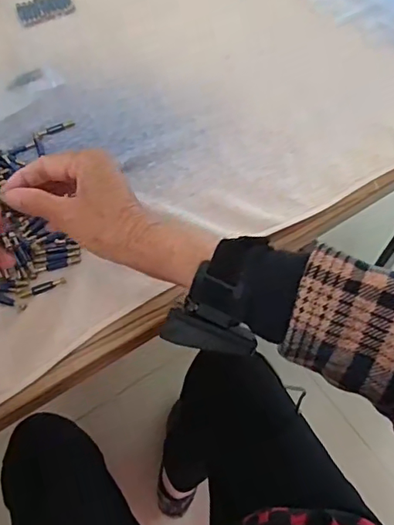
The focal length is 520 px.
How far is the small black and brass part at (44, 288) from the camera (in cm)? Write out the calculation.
Opposite edges: (23, 293), (66, 280)
Actual span ≈ 3.9 cm
Span in pixels = √((66 − 23)² + (293 − 280)²) = 45 px
Distance = focal length × actual span / span in pixels = 520 × 3.9 / 45 = 45.1 cm
